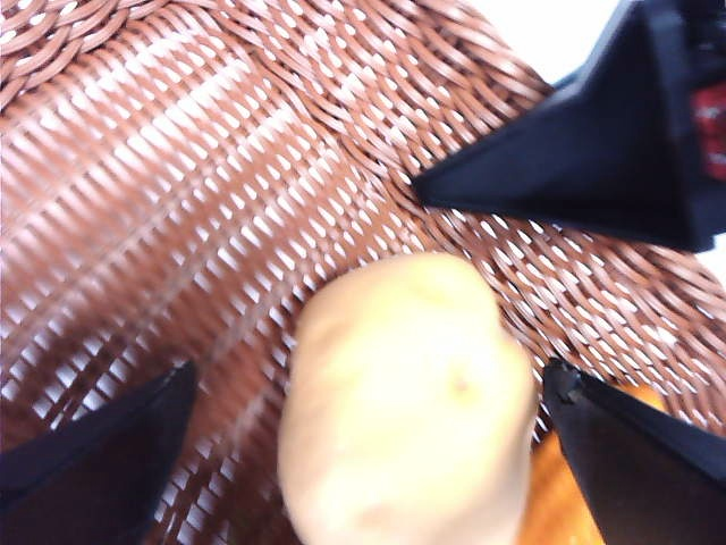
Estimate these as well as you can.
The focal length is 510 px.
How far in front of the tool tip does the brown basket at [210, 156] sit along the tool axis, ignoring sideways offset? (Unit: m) 0.033 m.
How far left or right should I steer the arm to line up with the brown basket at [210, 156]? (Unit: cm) Left by 4.5 cm.
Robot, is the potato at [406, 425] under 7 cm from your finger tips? Yep.
